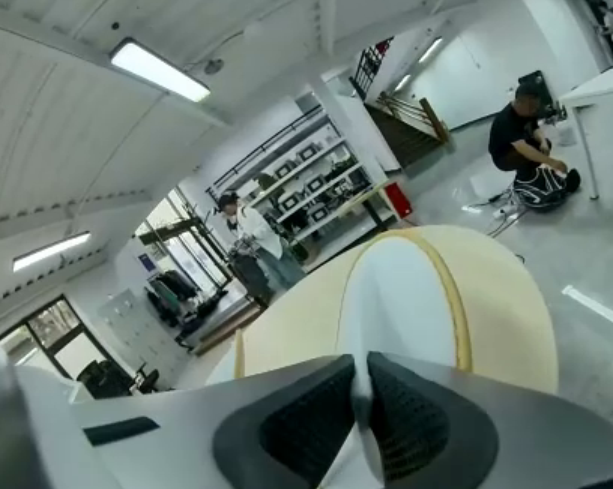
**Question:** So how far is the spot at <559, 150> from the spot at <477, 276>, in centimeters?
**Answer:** 316.7 centimeters.

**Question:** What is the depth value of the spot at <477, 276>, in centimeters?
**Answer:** 33.6 centimeters.

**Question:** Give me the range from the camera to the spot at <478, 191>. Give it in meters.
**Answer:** 2.209 meters.

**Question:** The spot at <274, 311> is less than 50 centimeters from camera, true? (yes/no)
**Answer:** No.

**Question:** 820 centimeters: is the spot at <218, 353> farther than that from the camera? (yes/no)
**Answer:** No.

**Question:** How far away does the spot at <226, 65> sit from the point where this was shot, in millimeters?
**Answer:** 2379 millimeters.

